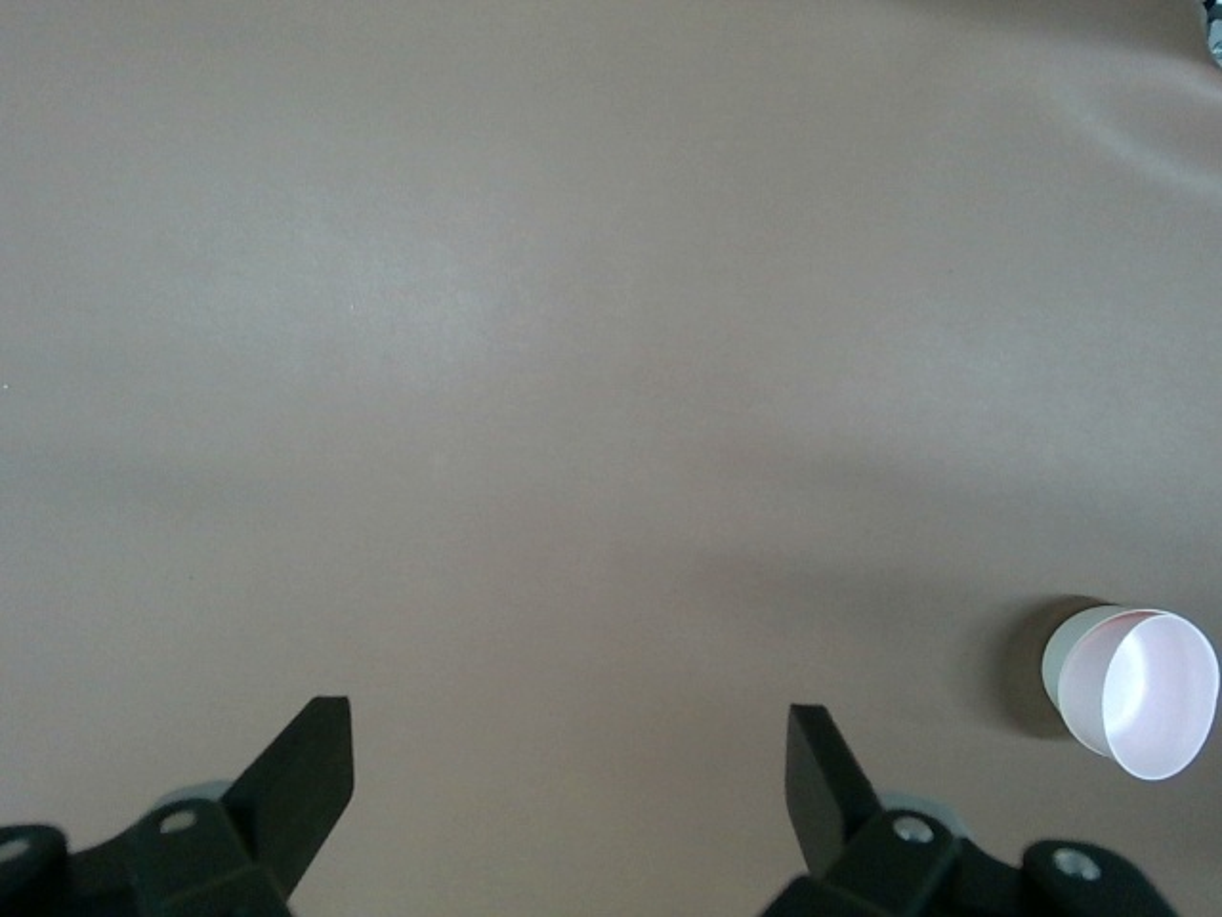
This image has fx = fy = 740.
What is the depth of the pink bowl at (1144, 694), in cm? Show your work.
Physical span ≈ 11.6 cm
Edges: (1090, 749), (1176, 614)
Apparent span = √((1176 − 1090)² + (749 − 614)²) = 160 px
Distance = focal length × physical span ÷ apparent span = 740 × 11.6 ÷ 160 = 53.6 cm
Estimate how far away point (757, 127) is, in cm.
55.4
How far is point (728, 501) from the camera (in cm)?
58.4
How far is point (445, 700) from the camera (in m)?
0.604
